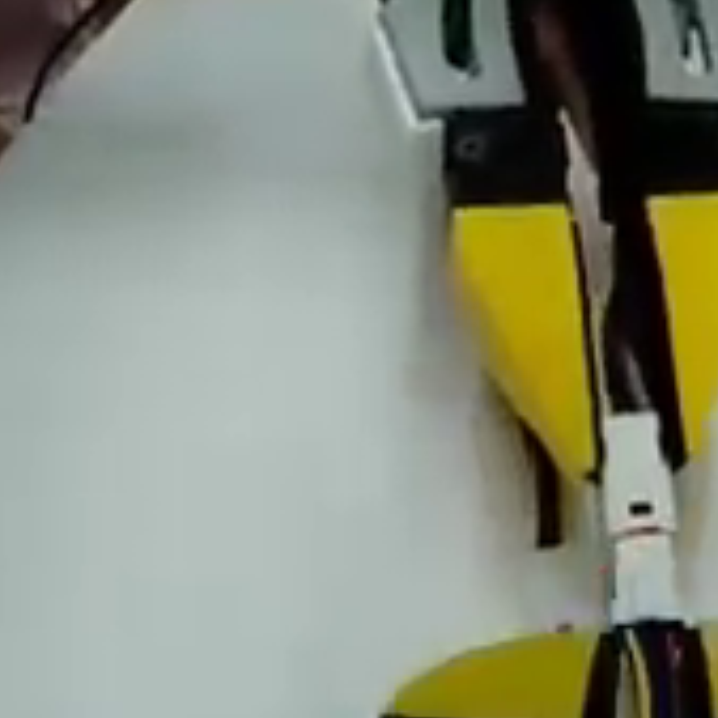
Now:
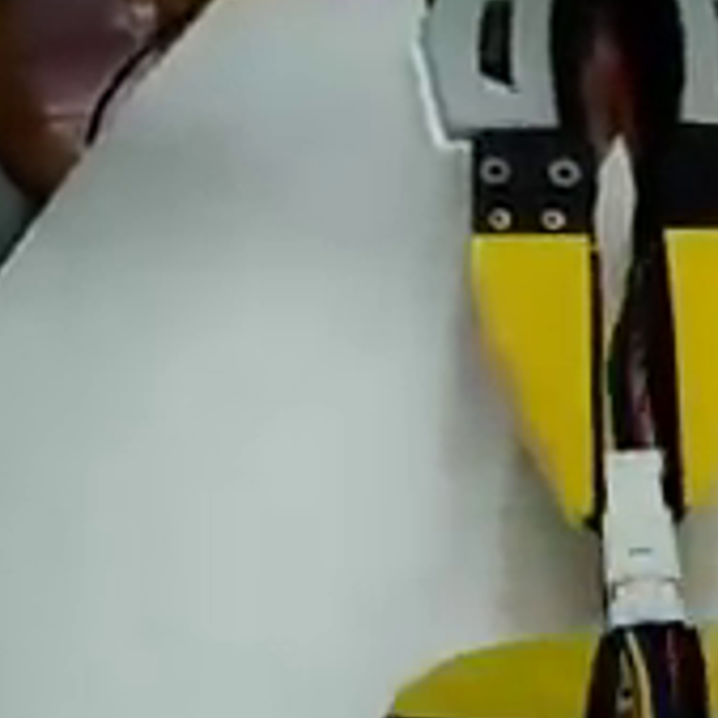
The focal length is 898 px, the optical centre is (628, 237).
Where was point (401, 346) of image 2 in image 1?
[347, 303]
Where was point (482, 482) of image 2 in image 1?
[432, 435]
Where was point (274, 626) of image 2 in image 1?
[221, 590]
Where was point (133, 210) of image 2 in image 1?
[76, 184]
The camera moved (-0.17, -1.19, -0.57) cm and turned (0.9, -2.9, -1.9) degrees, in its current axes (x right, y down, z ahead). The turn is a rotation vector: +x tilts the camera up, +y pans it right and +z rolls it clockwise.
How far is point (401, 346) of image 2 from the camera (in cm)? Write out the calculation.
In image 1: (347, 303)
Lens distortion: too large to triangulate
Depth by eye ≈ 26.1 cm
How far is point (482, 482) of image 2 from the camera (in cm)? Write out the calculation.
In image 1: (432, 435)
Lens distortion: too large to triangulate
Depth by eye ≈ 22.0 cm
